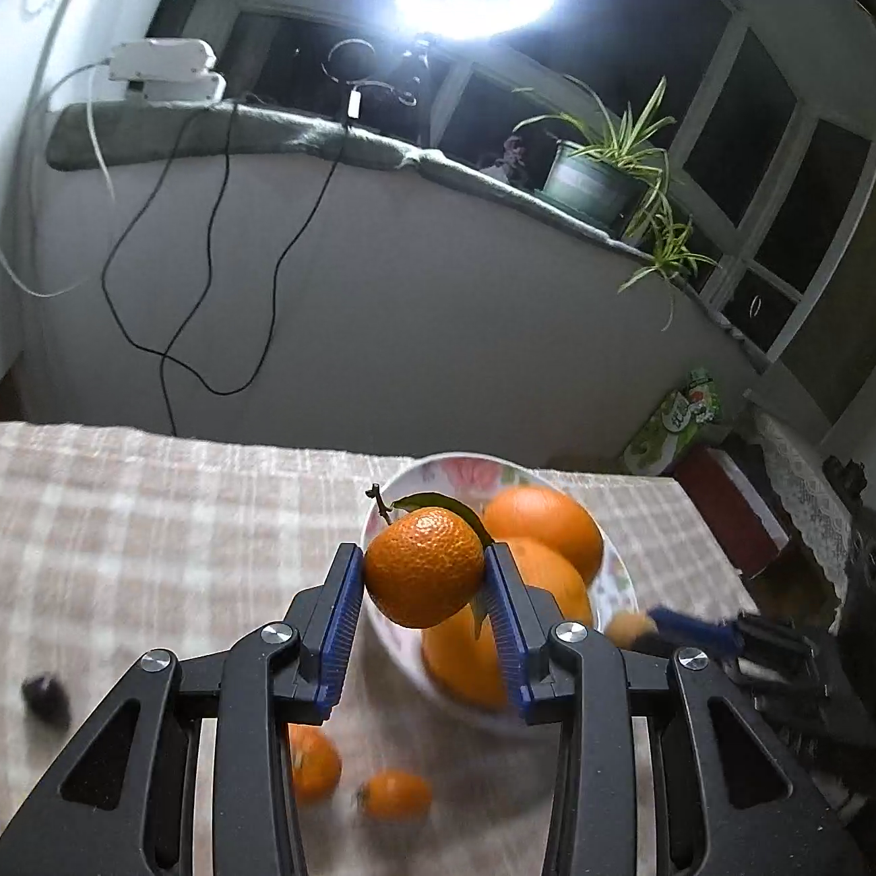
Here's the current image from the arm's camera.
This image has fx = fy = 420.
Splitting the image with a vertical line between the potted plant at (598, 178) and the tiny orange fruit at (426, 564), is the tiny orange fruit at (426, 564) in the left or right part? left
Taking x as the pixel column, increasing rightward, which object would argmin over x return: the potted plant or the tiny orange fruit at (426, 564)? the tiny orange fruit
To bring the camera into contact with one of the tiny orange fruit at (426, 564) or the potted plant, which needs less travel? the tiny orange fruit
